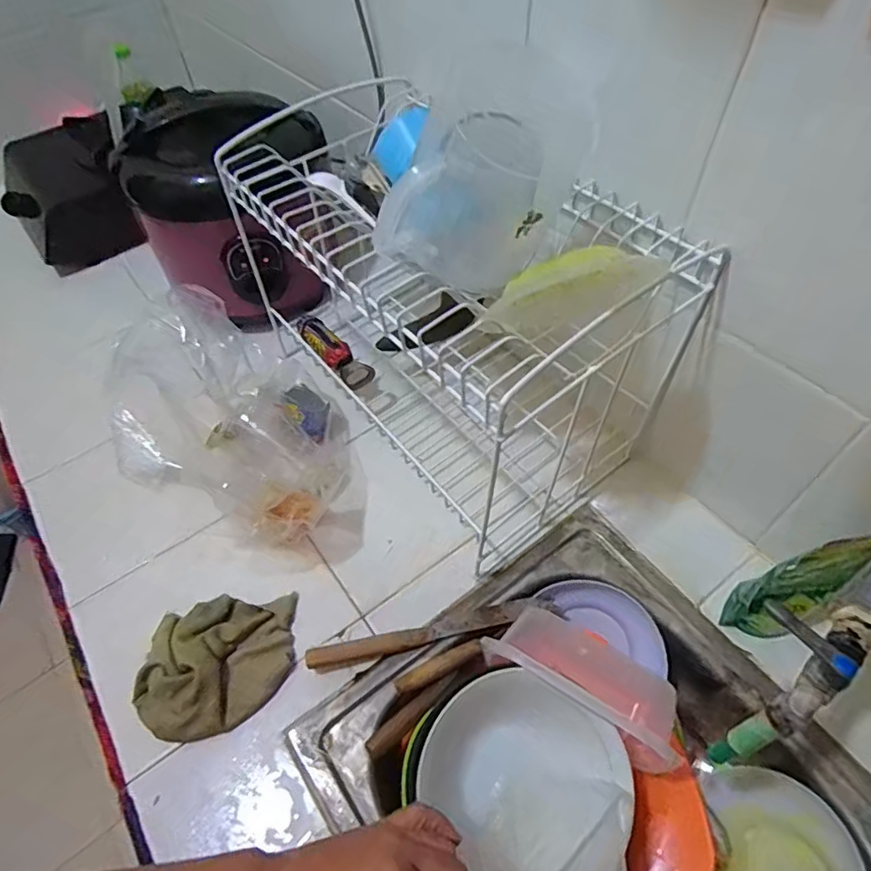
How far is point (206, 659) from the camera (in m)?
0.53
